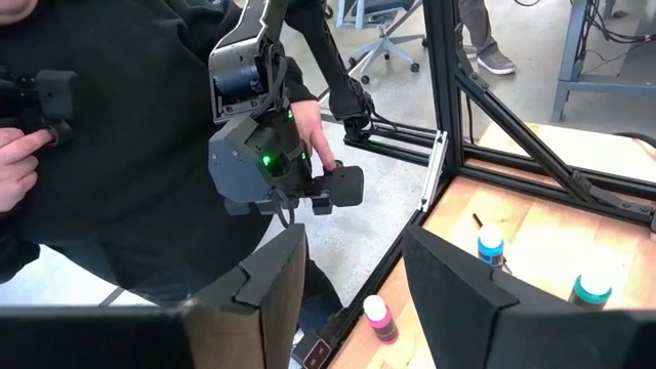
Operator: What depth would a depth sensor at the camera report for the white cap @ (374, 305)? (Unit: centimetres) Roughly is fine. Just the number.
Robot: 43
Operator: What's the left-right separation from the fingertips to the white cap @ (374, 305)? (Unit: centimetres) Roughly is fine.
Robot: right by 5
Operator: To have my jaws aim straight at the white cap @ (374, 305), which way in my camera view: up or down?
Robot: down
